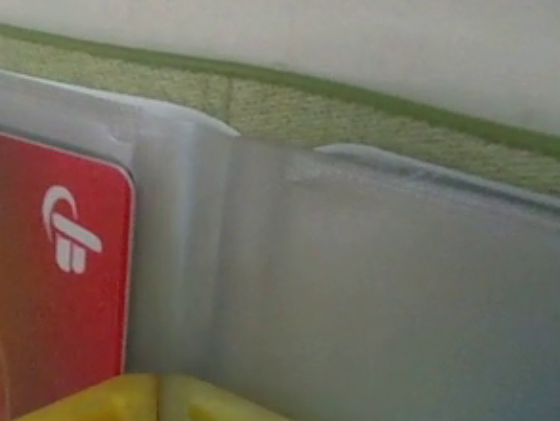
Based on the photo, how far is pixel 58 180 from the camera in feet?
0.29

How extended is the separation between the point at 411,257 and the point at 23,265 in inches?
1.89

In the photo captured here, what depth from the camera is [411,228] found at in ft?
0.27

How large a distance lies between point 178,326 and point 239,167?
0.072ft

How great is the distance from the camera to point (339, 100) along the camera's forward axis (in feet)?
0.28

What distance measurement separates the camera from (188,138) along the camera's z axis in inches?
3.38

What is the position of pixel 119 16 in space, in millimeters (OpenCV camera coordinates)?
(-20, -25, 92)

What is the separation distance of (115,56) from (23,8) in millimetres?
17

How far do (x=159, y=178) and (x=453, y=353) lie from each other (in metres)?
0.04

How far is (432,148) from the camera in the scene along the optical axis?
82mm

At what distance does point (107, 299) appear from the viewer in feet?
0.30

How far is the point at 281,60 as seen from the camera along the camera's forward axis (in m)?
0.09

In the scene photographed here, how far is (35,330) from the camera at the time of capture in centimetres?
9.7

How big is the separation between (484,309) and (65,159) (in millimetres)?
49

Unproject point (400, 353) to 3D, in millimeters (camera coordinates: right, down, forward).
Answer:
(13, 15, 87)

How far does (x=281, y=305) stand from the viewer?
90 millimetres

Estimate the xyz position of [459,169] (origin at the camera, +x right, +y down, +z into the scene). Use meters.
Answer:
(0.018, -0.004, 0.081)

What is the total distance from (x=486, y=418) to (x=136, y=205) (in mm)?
44
